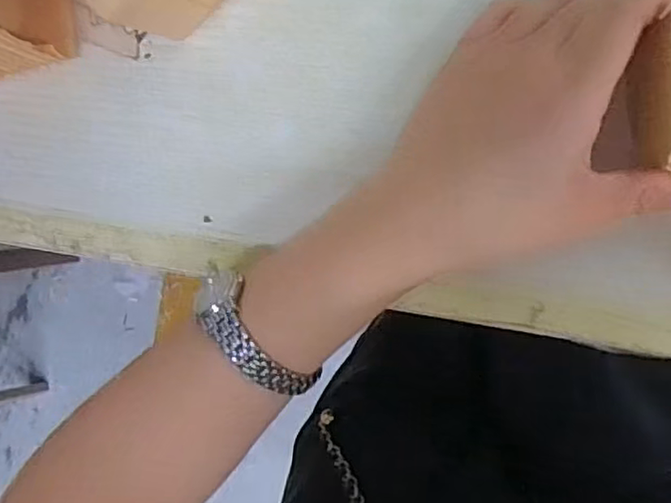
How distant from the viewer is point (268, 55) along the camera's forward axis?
0.291 metres

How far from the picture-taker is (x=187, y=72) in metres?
0.301

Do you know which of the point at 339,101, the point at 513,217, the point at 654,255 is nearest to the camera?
the point at 513,217

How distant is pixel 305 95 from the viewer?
28.8 centimetres

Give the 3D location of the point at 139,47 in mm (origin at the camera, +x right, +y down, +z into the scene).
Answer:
(-95, -101, 301)

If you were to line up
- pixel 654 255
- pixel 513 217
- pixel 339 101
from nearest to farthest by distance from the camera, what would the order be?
1. pixel 513 217
2. pixel 654 255
3. pixel 339 101

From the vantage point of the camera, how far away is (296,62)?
0.289 metres

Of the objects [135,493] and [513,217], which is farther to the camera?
[135,493]

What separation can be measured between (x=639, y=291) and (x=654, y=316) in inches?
0.48

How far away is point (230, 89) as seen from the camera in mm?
297

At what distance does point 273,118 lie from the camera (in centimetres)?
29.1

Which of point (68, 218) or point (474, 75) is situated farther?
point (68, 218)

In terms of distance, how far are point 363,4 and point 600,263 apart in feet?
0.518

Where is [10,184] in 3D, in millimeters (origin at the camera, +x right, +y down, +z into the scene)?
(-164, -35, 320)

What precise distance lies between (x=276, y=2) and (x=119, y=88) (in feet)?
0.292

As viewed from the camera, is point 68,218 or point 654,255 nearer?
point 654,255

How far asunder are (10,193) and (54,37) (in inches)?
3.21

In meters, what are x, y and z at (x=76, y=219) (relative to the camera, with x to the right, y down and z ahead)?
(-0.127, -0.017, 0.311)

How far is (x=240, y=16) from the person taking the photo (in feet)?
0.963

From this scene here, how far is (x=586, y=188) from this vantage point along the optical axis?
229 mm

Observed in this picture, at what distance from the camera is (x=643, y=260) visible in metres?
0.257

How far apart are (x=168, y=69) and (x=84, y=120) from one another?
0.161ft

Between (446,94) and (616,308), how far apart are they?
0.385 ft
